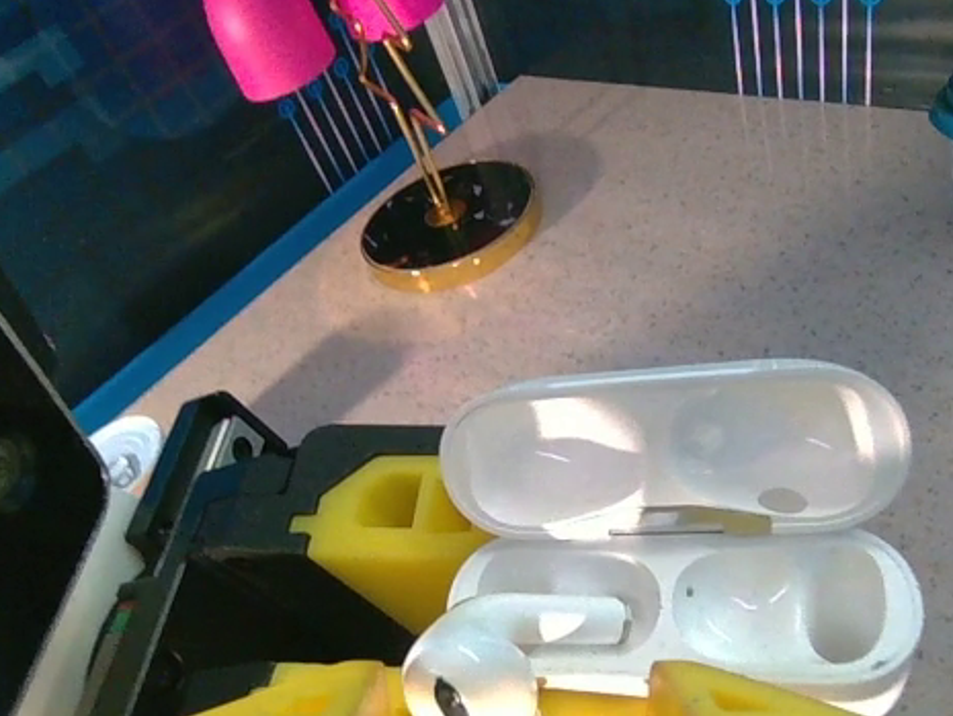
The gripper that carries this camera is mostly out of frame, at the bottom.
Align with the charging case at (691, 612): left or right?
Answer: Going by the photo, right.
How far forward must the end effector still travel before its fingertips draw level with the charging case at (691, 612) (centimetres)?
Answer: About 1.4 cm along the axis.
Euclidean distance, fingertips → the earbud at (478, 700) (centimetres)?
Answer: 0.5 cm in a straight line.
